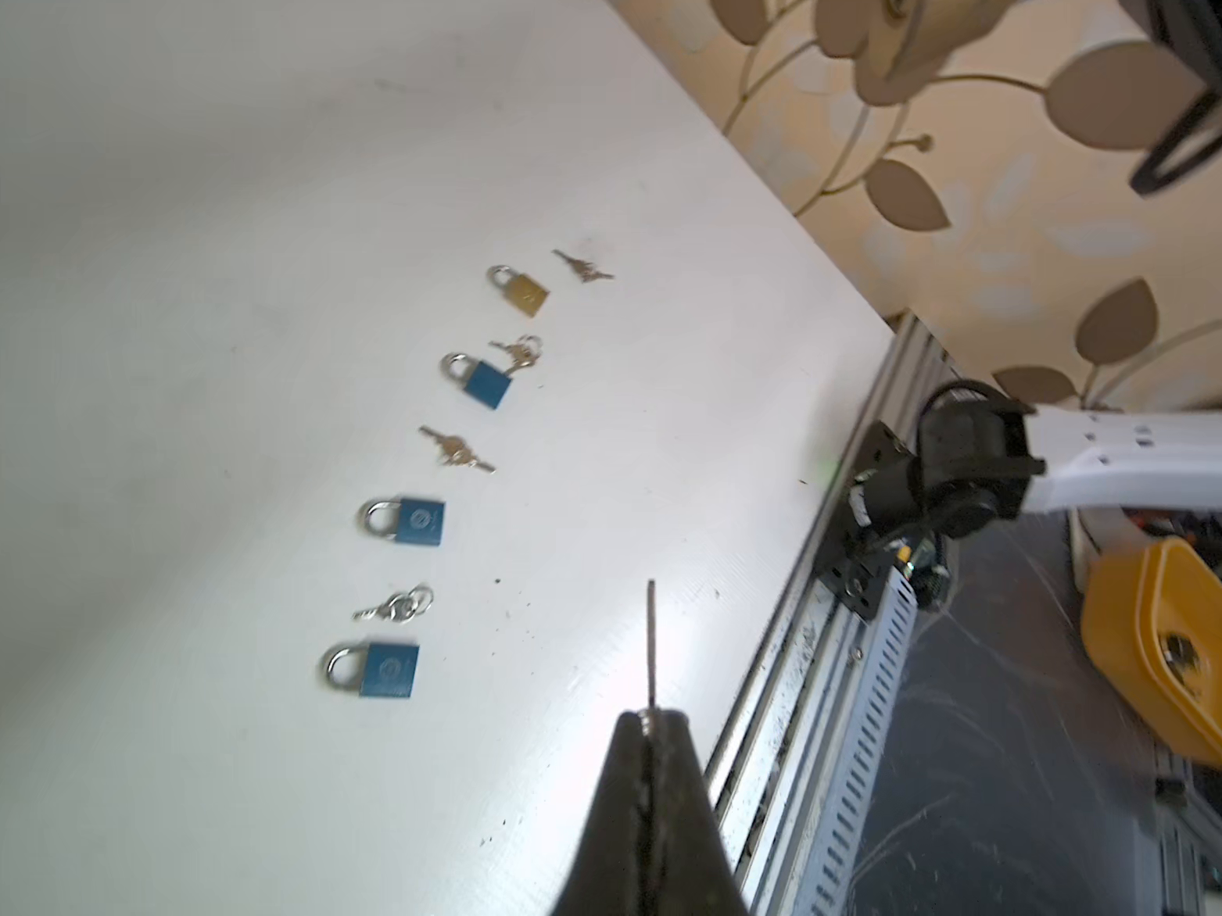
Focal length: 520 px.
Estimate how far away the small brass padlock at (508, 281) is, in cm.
37.7
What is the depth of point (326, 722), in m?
0.259
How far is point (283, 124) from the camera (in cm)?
35.6
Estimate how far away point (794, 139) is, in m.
0.647
